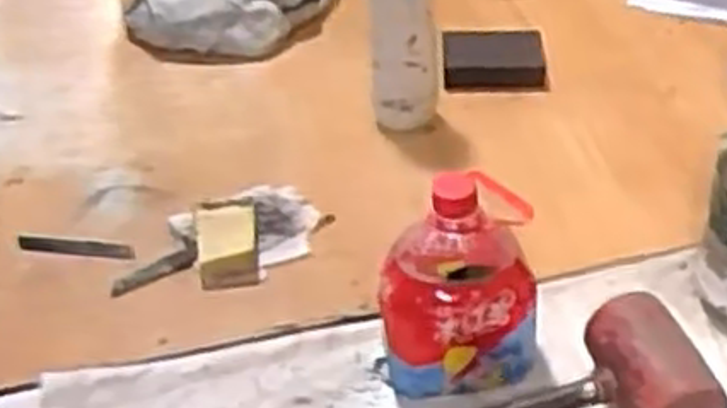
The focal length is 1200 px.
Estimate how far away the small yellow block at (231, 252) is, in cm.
94.8
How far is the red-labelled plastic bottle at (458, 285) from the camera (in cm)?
83.2
